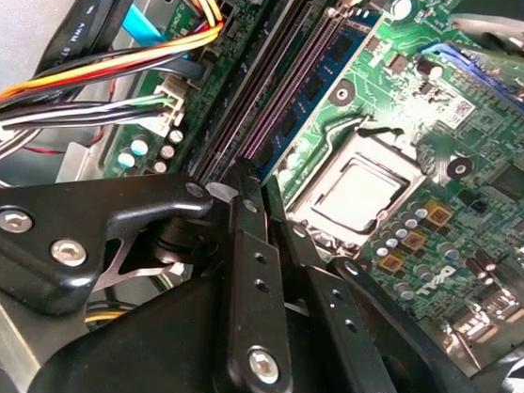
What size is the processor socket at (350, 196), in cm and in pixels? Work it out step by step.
Real size ≈ 5.6 cm
Edge pixels: (320, 230), (396, 147)
Apparent size = √((396 − 320)² + (230 − 147)²) = 113 px
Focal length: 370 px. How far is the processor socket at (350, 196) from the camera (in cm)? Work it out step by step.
Distance = focal length × real size ÷ apparent size = 370 × 5.6 ÷ 113 = 18.3 cm
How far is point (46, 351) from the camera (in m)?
0.07
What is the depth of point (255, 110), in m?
0.17
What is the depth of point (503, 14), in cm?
10.4
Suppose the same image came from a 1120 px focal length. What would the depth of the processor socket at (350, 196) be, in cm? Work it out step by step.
Distance = focal length × real size ÷ apparent size = 1120 × 5.6 ÷ 113 = 55.5 cm
